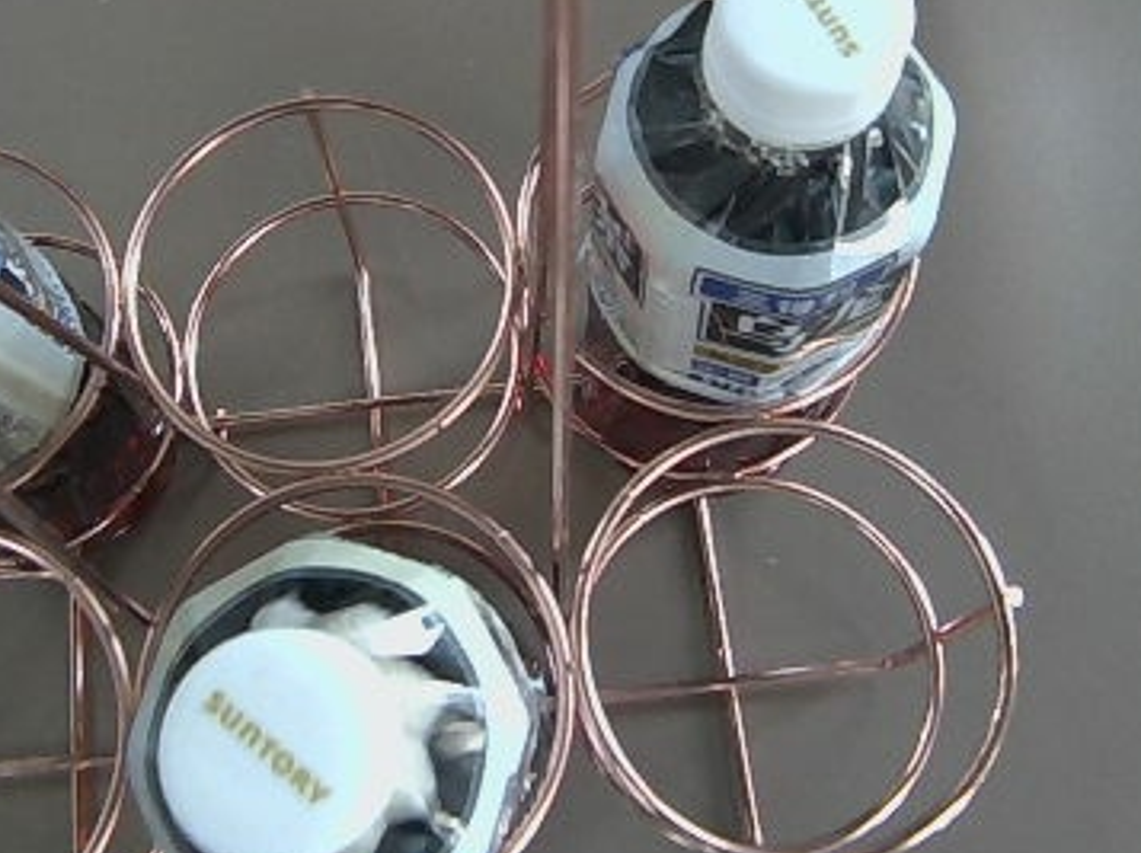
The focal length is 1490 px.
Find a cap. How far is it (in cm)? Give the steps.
Pixel: (810, 30)
Opposite edges: (713, 6), (898, 68)
Apparent size = sqrt((898 - 713)^2 + (68 - 6)^2) = 195 px
Real size ≈ 3.0 cm
Depth = focal length * real size / apparent size = 1490 * 3.0 / 195 = 22.9 cm
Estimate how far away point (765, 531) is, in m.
0.414
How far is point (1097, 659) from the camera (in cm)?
39.8
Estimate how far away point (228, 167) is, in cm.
45.8
